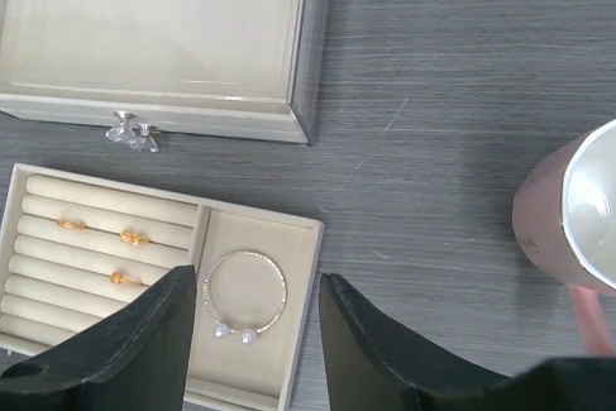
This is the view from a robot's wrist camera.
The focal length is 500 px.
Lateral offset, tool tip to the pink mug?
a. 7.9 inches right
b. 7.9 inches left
a.
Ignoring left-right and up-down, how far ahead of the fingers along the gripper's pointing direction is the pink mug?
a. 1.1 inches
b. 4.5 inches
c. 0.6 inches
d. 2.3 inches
b.
